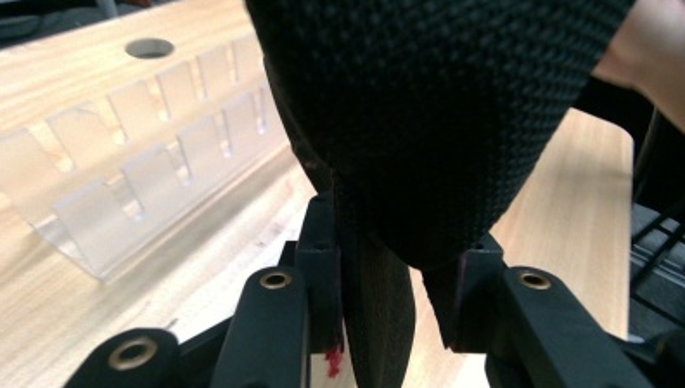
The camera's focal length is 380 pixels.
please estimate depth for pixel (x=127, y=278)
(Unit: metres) 0.267 m.
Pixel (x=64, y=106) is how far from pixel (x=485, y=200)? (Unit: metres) 0.450 m.
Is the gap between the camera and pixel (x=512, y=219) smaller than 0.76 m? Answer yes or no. Yes.
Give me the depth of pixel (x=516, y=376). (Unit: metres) 0.069 m.
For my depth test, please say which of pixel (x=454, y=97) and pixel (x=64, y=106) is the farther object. Pixel (x=64, y=106).
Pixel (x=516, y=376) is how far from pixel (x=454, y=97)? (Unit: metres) 0.052 m.
